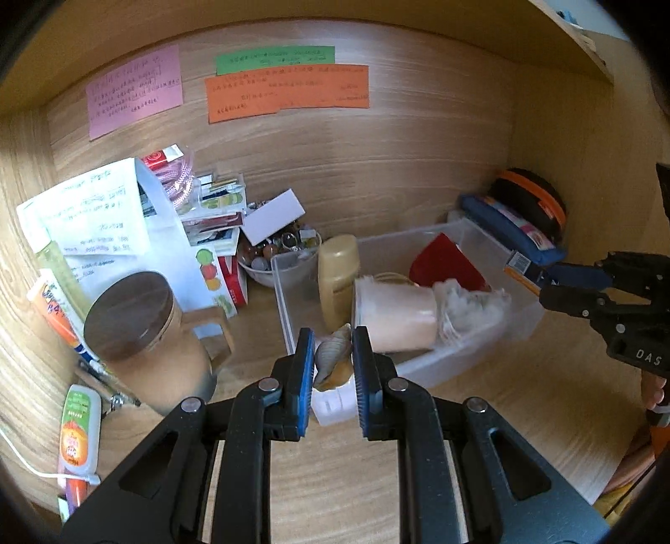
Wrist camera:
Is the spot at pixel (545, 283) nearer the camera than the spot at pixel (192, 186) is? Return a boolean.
true
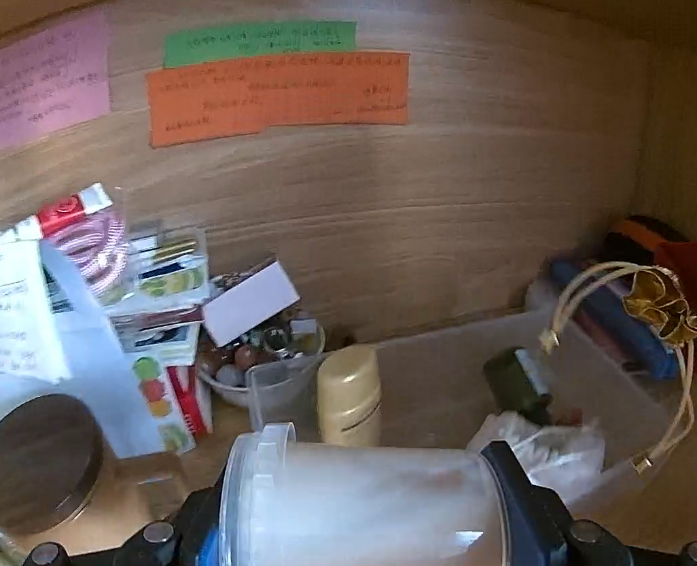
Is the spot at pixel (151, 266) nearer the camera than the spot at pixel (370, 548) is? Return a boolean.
false
